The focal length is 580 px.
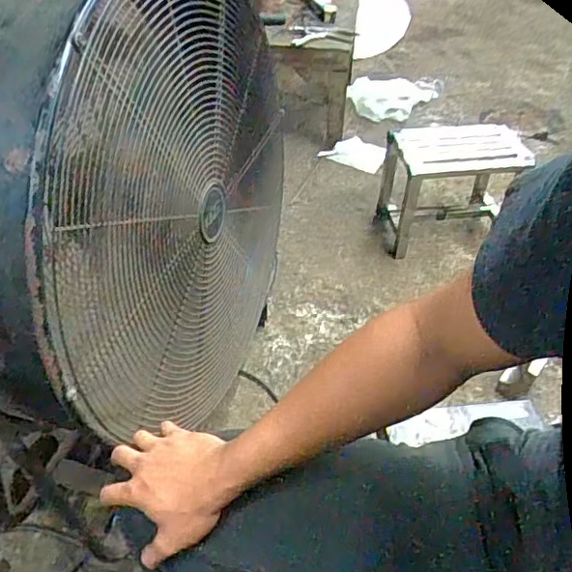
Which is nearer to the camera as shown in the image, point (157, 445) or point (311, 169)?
point (157, 445)

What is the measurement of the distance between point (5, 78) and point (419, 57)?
201.3 cm

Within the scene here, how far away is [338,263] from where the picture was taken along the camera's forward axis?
55.76 inches

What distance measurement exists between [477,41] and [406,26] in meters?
0.303

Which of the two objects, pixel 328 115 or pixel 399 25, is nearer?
pixel 328 115

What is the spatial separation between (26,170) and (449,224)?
3.804 ft

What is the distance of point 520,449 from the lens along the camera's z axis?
1.862 feet

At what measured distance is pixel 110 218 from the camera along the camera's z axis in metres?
0.582

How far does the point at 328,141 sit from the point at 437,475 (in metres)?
1.441

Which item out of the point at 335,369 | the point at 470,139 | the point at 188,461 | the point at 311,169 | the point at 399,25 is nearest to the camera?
the point at 335,369

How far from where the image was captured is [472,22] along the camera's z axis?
8.459 feet

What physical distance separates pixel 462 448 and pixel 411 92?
166.8 cm

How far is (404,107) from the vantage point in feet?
6.396

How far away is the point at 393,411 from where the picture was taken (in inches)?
18.90

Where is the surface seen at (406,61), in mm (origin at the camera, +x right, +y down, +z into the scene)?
(458, -856, 2228)

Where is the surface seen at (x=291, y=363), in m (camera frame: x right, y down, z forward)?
(0.011, 0.159, 1.199)

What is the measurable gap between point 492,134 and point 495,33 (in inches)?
50.89

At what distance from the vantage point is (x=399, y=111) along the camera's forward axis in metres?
1.938

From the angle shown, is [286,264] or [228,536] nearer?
[228,536]

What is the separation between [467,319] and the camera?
44.6cm

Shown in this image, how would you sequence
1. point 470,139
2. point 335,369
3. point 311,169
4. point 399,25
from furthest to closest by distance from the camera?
1. point 399,25
2. point 311,169
3. point 470,139
4. point 335,369

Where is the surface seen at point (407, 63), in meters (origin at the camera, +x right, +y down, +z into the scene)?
(0.457, -0.840, 2.205)

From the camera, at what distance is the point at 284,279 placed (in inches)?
53.99
